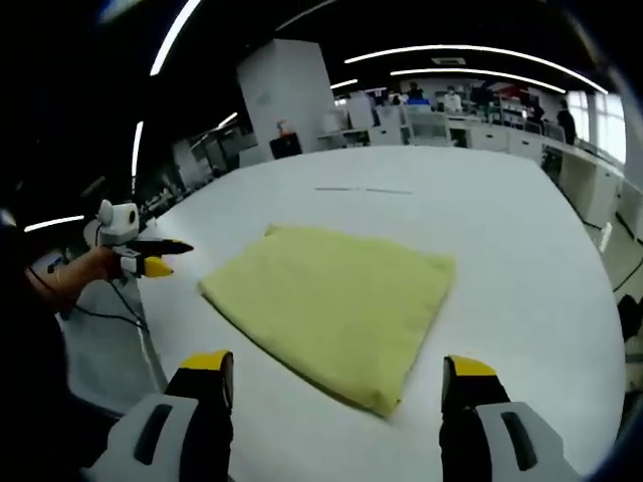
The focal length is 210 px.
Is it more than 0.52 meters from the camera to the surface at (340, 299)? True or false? false
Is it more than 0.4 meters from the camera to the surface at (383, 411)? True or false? false
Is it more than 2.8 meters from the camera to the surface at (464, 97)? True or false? true
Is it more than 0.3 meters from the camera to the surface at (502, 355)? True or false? false
